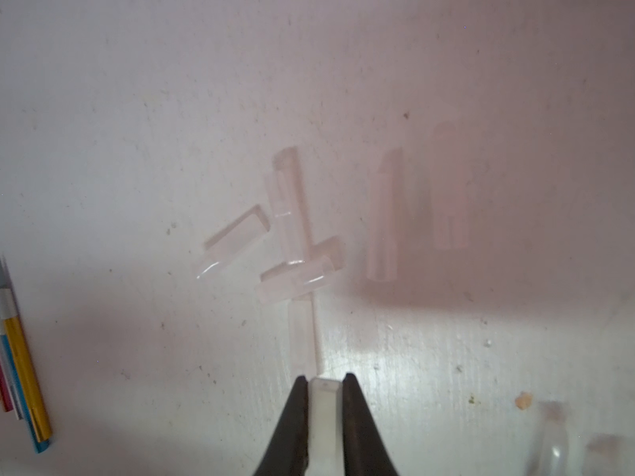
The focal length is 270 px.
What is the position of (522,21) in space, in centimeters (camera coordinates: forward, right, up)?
(9.1, 7.3, 7.2)

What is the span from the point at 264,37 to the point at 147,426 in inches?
9.23

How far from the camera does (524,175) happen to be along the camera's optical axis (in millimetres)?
98

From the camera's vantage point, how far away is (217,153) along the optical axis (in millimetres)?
138

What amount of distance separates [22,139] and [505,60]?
273 mm

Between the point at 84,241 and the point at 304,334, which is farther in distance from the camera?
the point at 84,241

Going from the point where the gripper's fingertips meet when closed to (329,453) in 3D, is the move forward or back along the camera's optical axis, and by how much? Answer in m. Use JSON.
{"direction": "back", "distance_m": 0.032}

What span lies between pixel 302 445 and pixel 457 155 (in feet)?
0.343

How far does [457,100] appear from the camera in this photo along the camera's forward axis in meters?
0.101

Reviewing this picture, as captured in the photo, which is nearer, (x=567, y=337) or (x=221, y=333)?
(x=567, y=337)

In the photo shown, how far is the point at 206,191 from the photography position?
14.3 cm

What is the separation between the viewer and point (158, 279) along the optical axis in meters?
0.163

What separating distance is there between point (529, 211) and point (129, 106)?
200mm

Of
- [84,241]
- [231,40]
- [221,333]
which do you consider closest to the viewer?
[231,40]

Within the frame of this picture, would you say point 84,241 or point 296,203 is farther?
point 84,241

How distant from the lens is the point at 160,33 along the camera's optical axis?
0.137m

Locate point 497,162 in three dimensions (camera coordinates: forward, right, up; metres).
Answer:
(0.100, 0.070, 0.027)

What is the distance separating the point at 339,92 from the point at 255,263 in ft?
0.283

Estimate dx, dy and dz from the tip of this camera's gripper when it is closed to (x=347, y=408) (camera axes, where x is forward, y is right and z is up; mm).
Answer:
(-19, 4, 5)

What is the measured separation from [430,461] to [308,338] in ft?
0.265

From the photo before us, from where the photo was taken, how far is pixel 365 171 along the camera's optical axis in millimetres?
116

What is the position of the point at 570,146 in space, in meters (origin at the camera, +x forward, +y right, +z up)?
(0.092, 0.092, 0.031)

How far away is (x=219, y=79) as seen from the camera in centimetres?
13.1

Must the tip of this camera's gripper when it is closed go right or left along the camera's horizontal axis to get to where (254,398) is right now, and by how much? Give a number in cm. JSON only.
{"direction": "left", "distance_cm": 4.1}

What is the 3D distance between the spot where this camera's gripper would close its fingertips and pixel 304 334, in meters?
0.045

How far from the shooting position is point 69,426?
0.217m

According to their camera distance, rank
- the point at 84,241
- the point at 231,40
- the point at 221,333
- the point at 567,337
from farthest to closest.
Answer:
the point at 84,241 > the point at 221,333 > the point at 231,40 > the point at 567,337
